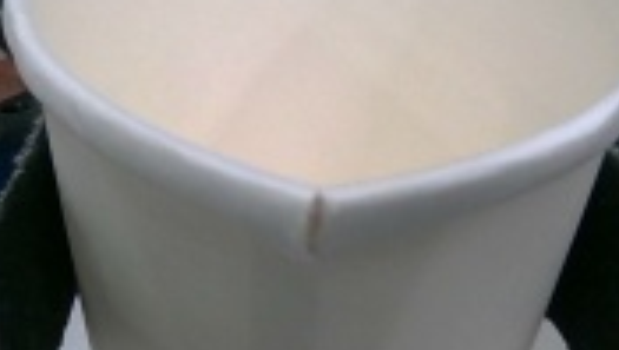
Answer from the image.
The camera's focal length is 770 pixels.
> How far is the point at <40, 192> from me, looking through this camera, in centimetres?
7.9 centimetres
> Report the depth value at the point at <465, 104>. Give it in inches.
3.9 inches
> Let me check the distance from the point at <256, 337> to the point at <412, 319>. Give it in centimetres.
1.3 centimetres
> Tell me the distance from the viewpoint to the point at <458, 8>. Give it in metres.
0.097 metres
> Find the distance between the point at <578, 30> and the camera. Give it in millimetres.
85 millimetres
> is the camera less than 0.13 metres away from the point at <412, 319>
yes
